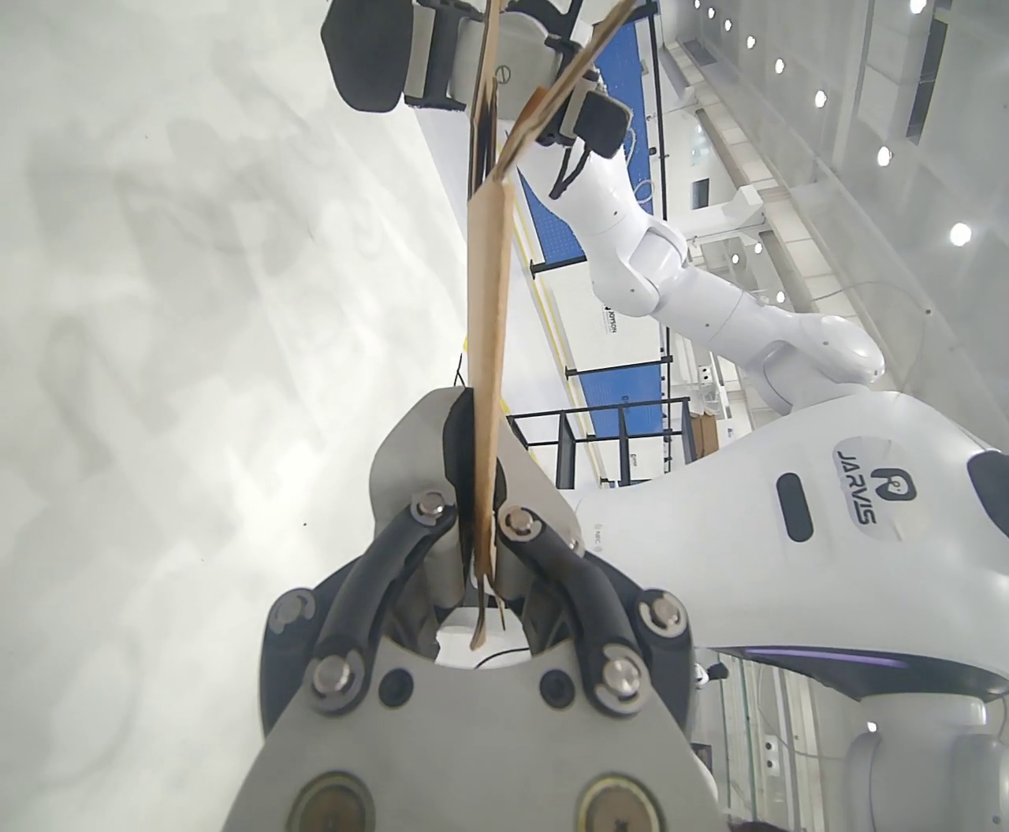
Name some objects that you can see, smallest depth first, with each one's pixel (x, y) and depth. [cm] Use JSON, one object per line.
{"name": "blue panel", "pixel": [619, 65], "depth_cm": 217.7}
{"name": "black metal shelf", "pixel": [566, 444], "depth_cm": 221.3}

